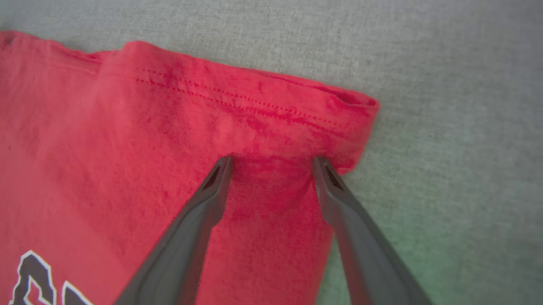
Tell me how far into the scene pixel [192, 12] sits, measured from the camera. (Unit: millimeters)
Answer: Depth: 127 mm.
Pixel [203, 11] — depth? (Unit: millimeters)
Answer: Approximately 126 mm.
i need the depth for pixel [205, 50]
(Unit: millimeters)
Answer: It's 126 mm away.
Going by depth from the camera, is pixel [497, 41] the nearer one relative to pixel [222, 20]? Return a boolean.
Answer: true
